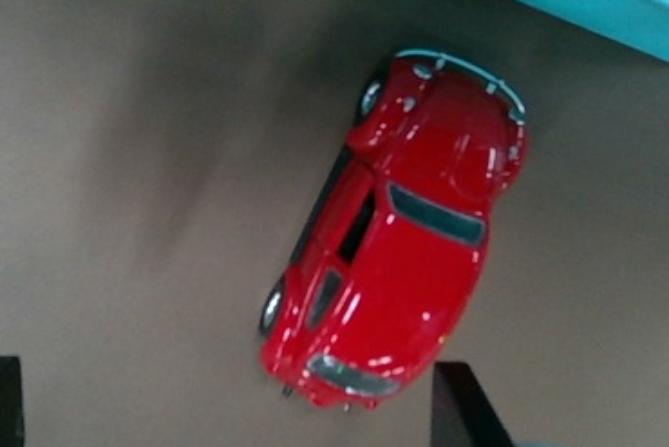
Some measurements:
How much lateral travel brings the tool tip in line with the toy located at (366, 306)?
Right by 3.4 centimetres.
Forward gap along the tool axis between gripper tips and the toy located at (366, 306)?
~2.1 centimetres.
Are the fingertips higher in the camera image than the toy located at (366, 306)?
No.
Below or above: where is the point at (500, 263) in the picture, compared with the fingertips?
Above.
